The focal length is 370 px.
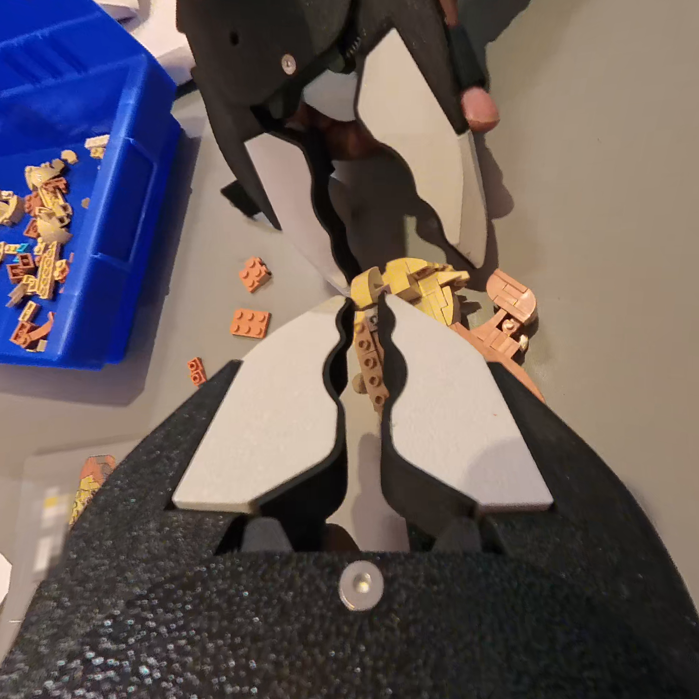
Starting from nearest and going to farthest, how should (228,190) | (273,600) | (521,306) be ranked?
1. (273,600)
2. (521,306)
3. (228,190)

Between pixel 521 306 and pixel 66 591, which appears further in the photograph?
pixel 521 306

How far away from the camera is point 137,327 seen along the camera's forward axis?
0.856 feet

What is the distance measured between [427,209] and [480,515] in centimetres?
17.8

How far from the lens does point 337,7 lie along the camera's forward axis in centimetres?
11.7

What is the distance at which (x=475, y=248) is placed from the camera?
6.12 inches

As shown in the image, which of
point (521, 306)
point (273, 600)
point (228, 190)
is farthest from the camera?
point (228, 190)

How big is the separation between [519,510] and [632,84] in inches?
9.05

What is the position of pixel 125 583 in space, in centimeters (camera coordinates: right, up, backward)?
(-3.1, -3.3, -5.6)

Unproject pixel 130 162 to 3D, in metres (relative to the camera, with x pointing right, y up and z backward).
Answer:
(-0.133, 0.116, -0.230)

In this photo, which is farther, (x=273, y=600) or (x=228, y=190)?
(x=228, y=190)

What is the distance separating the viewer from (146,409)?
0.243m

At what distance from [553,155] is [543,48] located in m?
0.071

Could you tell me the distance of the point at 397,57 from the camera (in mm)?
123

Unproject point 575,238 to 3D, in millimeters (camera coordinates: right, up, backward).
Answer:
(110, 55, -173)

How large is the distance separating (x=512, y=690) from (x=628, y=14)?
0.291 m

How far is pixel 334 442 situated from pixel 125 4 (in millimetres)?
355

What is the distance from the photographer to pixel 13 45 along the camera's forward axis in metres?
0.242

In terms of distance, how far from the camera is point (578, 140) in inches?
7.13

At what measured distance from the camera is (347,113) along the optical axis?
0.166 metres

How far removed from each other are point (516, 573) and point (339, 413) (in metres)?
0.042

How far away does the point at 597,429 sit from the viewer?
6.16 inches
